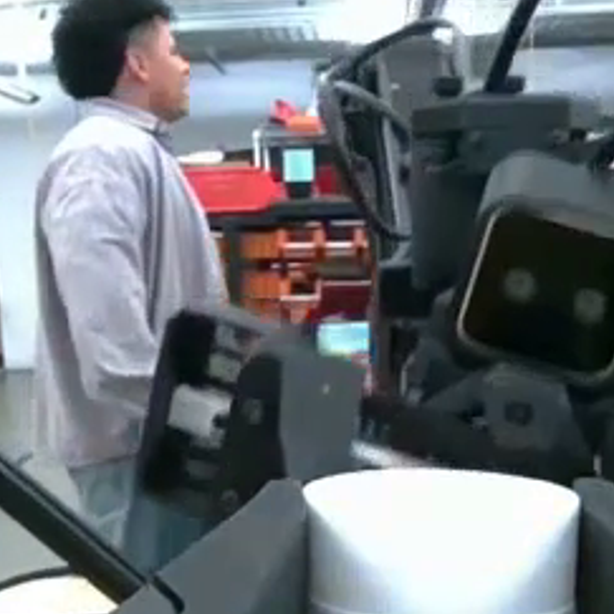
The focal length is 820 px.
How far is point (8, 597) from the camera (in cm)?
62.6
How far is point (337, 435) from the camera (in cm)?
18.3
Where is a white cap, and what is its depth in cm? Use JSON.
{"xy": [443, 544], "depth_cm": 8.4}
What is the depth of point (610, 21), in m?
4.787
